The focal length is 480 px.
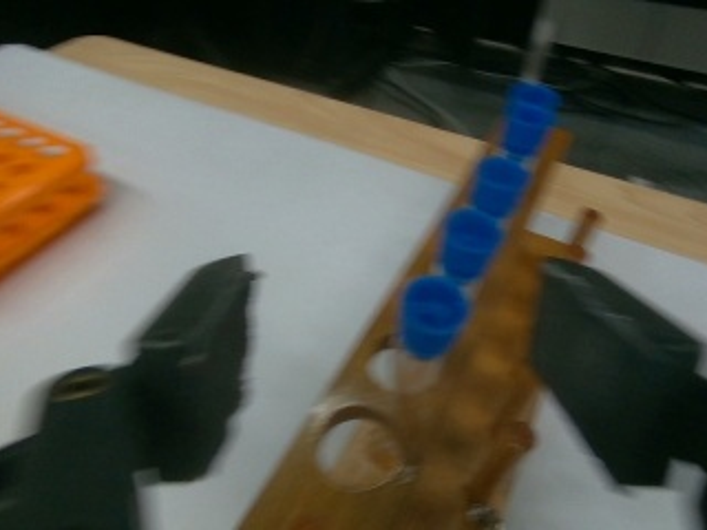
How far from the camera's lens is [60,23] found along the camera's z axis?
3.860ft

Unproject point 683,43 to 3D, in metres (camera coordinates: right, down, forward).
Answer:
(0.880, -0.592, 1.288)

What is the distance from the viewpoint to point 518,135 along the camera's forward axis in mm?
179

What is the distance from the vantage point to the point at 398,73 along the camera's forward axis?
1842mm

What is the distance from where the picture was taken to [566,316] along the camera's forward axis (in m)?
0.082

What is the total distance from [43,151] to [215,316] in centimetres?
29.1

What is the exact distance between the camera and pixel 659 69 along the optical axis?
174.4cm

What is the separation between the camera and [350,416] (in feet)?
0.466

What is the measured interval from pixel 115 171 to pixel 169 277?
5.04 inches

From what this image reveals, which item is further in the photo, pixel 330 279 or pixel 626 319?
pixel 330 279

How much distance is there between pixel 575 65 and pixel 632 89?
0.785ft

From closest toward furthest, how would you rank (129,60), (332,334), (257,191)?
(332,334)
(257,191)
(129,60)

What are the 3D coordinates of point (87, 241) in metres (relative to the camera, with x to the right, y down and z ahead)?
(-0.174, -0.015, 0.307)

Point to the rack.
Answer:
(451, 431)

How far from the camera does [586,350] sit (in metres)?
0.077

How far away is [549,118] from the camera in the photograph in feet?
0.588

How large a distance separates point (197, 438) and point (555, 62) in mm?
2142

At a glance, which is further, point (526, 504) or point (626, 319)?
point (526, 504)
